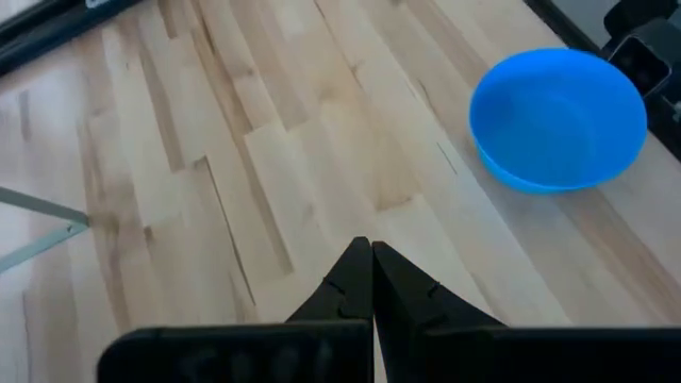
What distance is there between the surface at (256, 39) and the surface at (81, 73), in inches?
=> 9.7 inches
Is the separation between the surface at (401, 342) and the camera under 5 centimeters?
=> no
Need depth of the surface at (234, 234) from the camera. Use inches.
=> 12.9 inches
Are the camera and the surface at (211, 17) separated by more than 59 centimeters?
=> no
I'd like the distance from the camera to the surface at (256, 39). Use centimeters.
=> 40.7 centimeters
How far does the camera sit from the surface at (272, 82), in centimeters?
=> 38.1 centimeters
